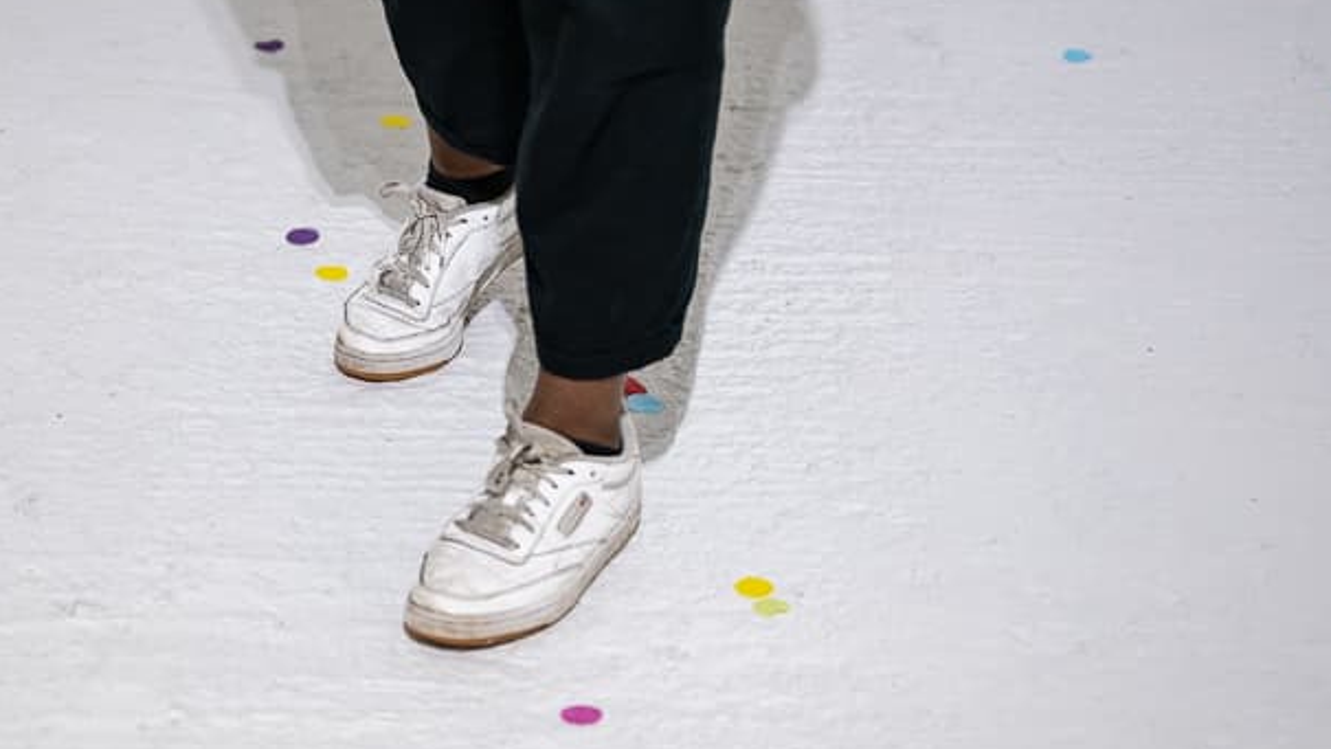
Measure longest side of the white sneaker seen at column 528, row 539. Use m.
0.27 m.
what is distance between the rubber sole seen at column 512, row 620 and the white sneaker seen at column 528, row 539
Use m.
0.08 m.
